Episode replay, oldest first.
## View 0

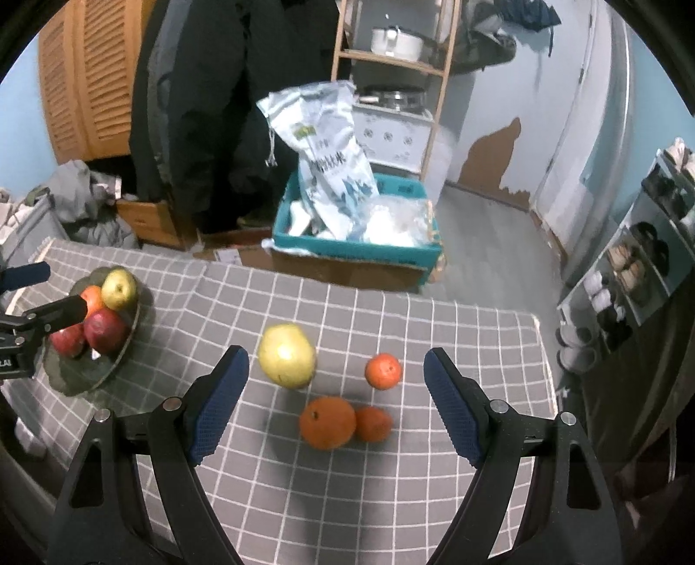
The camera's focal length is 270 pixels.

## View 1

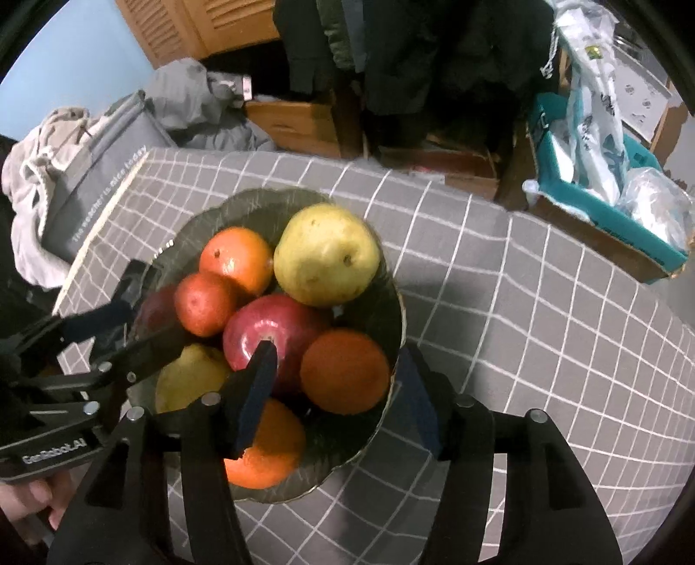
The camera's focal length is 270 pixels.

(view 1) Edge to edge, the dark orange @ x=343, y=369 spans 4.6 centimetres.
